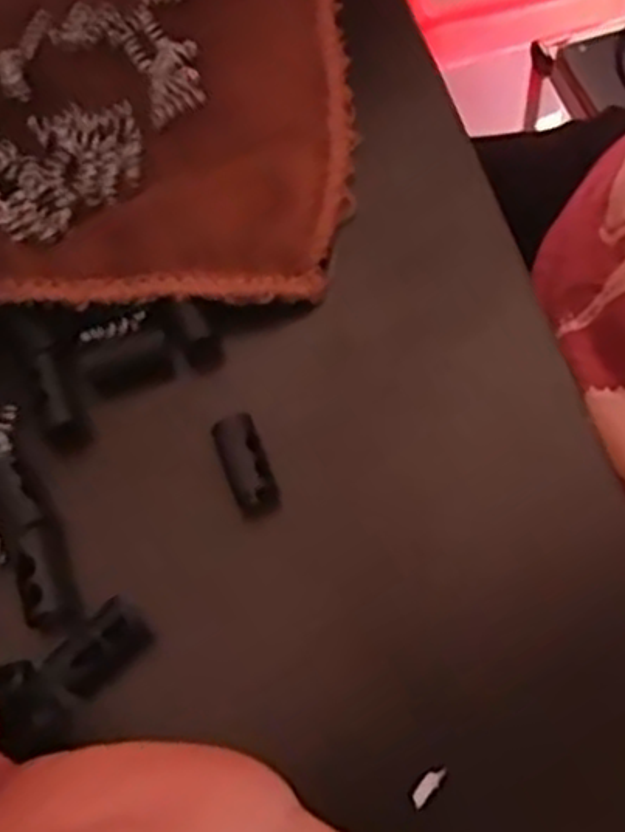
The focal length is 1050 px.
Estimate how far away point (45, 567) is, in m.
0.21
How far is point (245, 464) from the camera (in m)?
0.22
